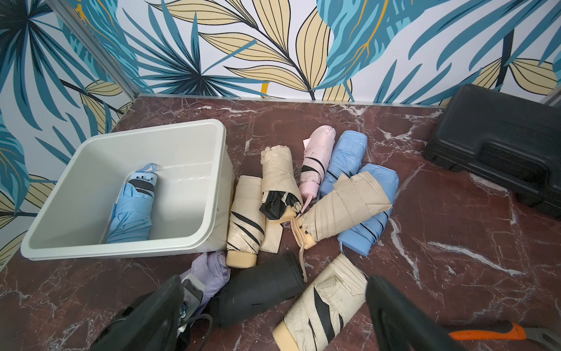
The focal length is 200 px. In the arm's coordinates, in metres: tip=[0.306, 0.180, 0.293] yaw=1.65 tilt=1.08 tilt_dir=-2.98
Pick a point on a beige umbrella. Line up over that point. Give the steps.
Beige umbrella: pixel (332, 299)
Going straight down, the gripper lands at: (298, 310)
Error right in the image ≈ 0.051 m
Error up in the image ≈ 0.014 m
Image right, in the arm's axes = (cos(yaw), sin(yaw)) = (cos(1.65), sin(1.65)) = (-0.079, 0.997)
Image up, in the arm's axes = (-sin(yaw), cos(yaw)) = (-0.997, -0.079)
Move = error right · image right + error up · image up = 0.051 · (-0.079, 0.997) + 0.014 · (-0.997, -0.079) = (-0.018, 0.050) m
New position = tip + move = (0.306, 0.180) + (-0.018, 0.050) = (0.288, 0.230) m
Length of the move = √((-0.018)² + 0.050²) = 0.053 m
Lined up to begin with (within 0.02 m)? 0.053 ≥ 0.02, so no
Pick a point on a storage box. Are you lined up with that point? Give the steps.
Storage box: pixel (185, 148)
Going straight down, the gripper lands at: (298, 310)
Error right in the image ≈ -0.208 m
Error up in the image ≈ 0.250 m
Image right, in the arm's axes = (cos(yaw), sin(yaw)) = (cos(1.65), sin(1.65)) = (-0.079, 0.997)
Image up, in the arm's axes = (-sin(yaw), cos(yaw)) = (-0.997, -0.079)
Move = error right · image right + error up · image up = -0.208 · (-0.079, 0.997) + 0.250 · (-0.997, -0.079) = (-0.233, -0.227) m
New position = tip + move = (0.306, 0.180) + (-0.233, -0.227) = (0.073, -0.047) m
Length of the move = √((-0.233)² + (-0.227)²) = 0.325 m
Lined up (within 0.02 m)? 0.325 ≥ 0.02, so no
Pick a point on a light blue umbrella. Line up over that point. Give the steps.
Light blue umbrella: pixel (131, 223)
Going straight down, the gripper lands at: (298, 310)
Error right in the image ≈ -0.318 m
Error up in the image ≈ 0.130 m
Image right, in the arm's axes = (cos(yaw), sin(yaw)) = (cos(1.65), sin(1.65)) = (-0.079, 0.997)
Image up, in the arm's axes = (-sin(yaw), cos(yaw)) = (-0.997, -0.079)
Move = error right · image right + error up · image up = -0.318 · (-0.079, 0.997) + 0.130 · (-0.997, -0.079) = (-0.104, -0.327) m
New position = tip + move = (0.306, 0.180) + (-0.104, -0.327) = (0.202, -0.147) m
Length of the move = √((-0.104)² + (-0.327)²) = 0.343 m
Lined up to begin with (within 0.02 m)? 0.343 ≥ 0.02, so no
